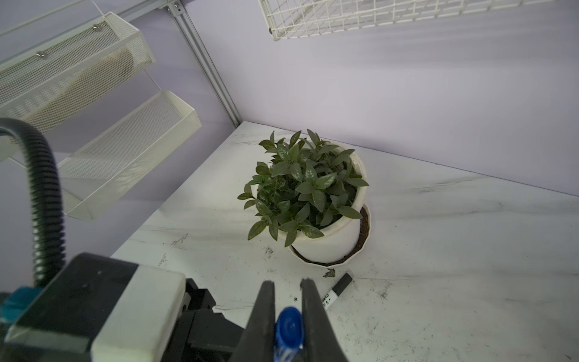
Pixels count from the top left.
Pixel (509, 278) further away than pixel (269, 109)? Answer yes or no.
no
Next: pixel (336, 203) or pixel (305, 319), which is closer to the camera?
pixel (305, 319)
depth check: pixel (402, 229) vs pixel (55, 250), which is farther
pixel (402, 229)
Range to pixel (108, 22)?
449 mm
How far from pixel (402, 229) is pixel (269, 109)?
473 mm
